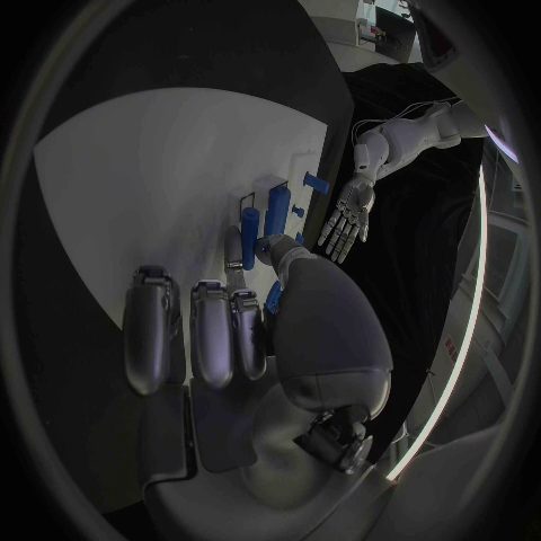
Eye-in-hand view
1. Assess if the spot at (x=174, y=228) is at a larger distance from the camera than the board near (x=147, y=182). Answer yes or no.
yes
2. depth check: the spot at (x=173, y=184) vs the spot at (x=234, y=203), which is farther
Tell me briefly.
The spot at (x=234, y=203).
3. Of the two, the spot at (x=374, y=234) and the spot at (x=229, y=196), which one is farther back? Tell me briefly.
the spot at (x=374, y=234)
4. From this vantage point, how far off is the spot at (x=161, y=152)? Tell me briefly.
Its depth is about 6.3 cm.
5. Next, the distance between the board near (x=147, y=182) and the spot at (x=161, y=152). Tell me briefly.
It comes to 1.5 cm.
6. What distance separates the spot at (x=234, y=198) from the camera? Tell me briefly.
Around 12.3 cm.
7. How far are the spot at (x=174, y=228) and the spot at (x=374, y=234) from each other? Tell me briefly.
Approximately 83.3 cm.
